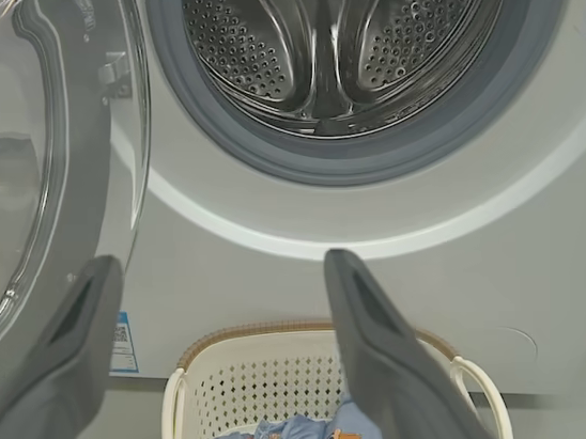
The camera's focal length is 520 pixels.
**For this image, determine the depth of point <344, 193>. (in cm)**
Roughly 53.3 centimetres from the viewpoint.

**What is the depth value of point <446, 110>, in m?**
Roughly 0.503 metres from the viewpoint.

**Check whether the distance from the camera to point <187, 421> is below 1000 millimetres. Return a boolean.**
True

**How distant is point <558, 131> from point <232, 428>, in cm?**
They're about 45.3 centimetres apart.

